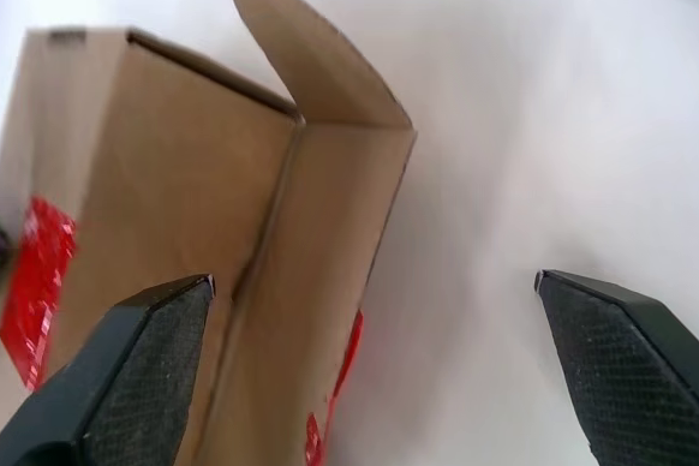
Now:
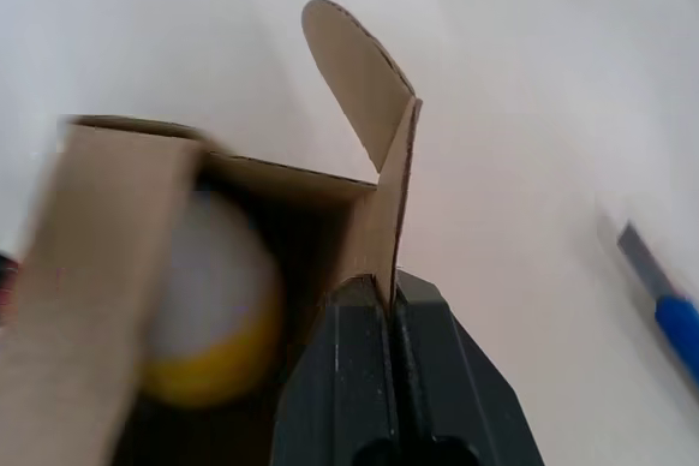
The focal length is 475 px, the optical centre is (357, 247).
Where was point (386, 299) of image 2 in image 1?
on the gripper
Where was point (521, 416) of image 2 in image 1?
on the gripper
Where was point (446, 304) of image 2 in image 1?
on the gripper
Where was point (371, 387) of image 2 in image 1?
on the gripper
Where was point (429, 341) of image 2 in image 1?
on the gripper
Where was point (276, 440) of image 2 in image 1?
on the gripper
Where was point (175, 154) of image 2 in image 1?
moved
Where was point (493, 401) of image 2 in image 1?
on the gripper
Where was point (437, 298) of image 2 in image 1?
on the gripper
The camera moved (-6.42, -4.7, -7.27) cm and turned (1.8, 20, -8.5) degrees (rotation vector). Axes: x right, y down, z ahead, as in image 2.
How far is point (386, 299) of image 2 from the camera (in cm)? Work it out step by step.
Match in image 1: it moves with the camera, so can't triangulate
Estimated depth ≈ 7.4 cm
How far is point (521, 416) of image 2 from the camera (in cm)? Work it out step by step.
Match in image 1: it moves with the camera, so can't triangulate
Estimated depth ≈ 6.0 cm
